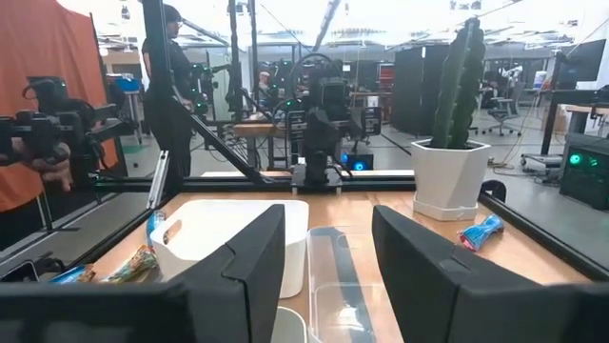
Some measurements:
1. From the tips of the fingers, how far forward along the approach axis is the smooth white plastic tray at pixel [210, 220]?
approx. 34.5 cm
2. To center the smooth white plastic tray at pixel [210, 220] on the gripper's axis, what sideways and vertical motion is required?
16.2 cm left and 19.4 cm down
